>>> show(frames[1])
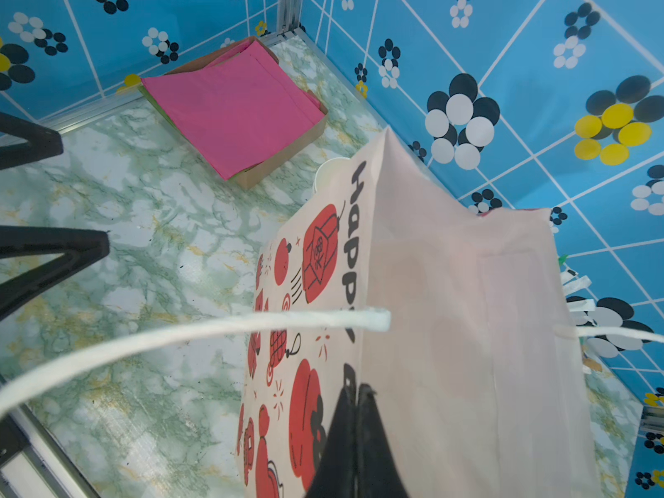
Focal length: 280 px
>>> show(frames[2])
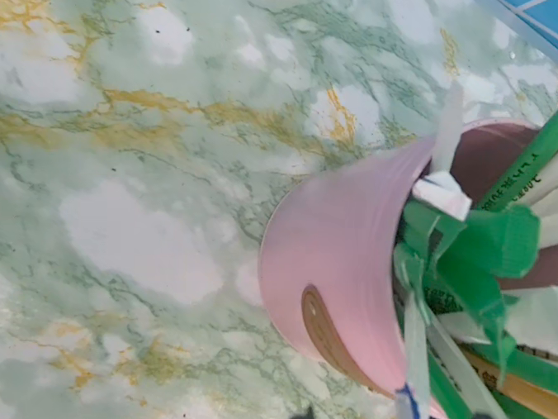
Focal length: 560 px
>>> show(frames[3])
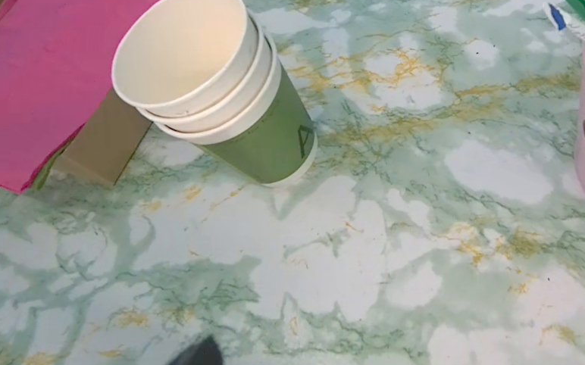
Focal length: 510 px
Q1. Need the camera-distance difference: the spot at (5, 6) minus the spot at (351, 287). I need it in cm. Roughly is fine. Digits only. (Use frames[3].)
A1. 21

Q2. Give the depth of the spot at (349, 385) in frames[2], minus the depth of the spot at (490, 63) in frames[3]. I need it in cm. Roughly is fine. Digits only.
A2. -6

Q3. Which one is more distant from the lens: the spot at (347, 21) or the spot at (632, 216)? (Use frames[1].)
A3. spot at (347, 21)

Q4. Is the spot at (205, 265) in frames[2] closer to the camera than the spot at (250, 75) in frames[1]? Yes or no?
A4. yes

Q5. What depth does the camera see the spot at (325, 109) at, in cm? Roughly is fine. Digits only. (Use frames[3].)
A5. 45

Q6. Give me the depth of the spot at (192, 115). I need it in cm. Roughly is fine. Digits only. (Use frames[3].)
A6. 33

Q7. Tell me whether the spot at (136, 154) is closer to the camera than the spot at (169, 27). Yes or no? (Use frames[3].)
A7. no

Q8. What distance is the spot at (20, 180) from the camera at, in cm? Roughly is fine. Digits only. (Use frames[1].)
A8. 42

